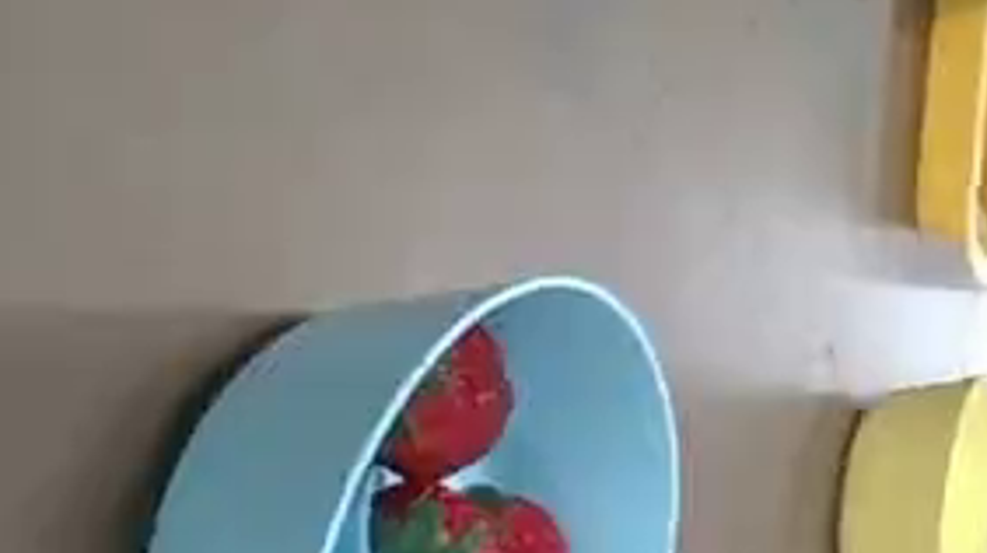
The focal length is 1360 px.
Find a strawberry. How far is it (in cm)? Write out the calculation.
Pixel: (456, 411)
Edge pixels: (403, 474), (503, 360)
Size in the image = sqrt((503 - 403)^2 + (474 - 360)^2) = 152 px
Real size: about 2.8 cm
Distance = focal length * real size / size in the image = 1360 * 2.8 / 152 = 25.1 cm
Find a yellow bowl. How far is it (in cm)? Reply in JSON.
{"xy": [925, 474], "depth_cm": 53.2}
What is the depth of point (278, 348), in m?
0.23
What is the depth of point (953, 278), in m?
0.69
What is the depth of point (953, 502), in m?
0.62
